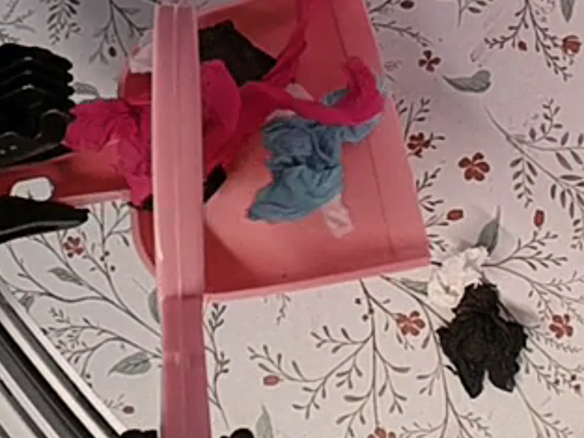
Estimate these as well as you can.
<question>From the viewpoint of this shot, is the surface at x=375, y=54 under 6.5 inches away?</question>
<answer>no</answer>
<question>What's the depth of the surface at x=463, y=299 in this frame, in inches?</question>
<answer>about 13.9 inches</answer>
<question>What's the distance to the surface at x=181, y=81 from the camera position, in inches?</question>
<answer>about 5.2 inches</answer>
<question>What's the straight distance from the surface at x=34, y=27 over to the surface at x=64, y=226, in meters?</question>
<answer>about 0.238 meters</answer>
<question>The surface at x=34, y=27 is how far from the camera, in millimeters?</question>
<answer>about 449 millimeters</answer>
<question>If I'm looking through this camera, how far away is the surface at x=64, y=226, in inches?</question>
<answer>about 11.4 inches</answer>
